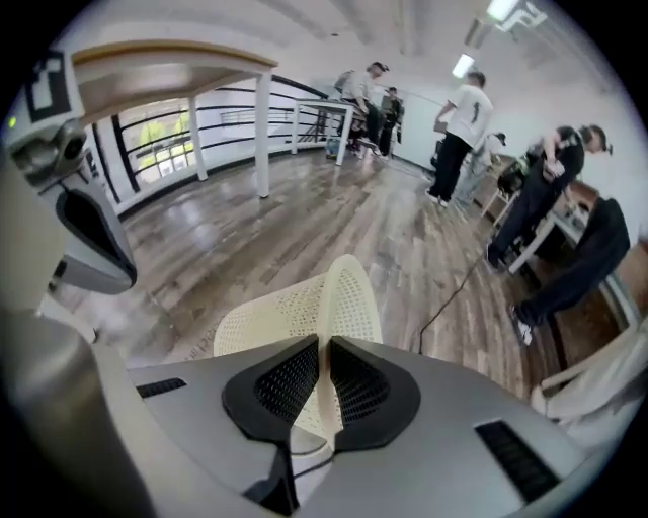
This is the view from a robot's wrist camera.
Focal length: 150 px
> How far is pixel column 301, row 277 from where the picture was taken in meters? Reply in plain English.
Depth: 0.531 meters.
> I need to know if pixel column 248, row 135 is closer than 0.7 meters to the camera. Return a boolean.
False
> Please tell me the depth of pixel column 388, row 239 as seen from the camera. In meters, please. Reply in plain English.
It's roughly 0.799 meters from the lens.
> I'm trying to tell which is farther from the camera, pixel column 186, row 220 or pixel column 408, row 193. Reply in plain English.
Pixel column 408, row 193 sits farther back.
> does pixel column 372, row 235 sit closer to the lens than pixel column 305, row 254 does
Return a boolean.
False
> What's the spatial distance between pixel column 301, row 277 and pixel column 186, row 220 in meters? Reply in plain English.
My estimate is 0.713 meters.
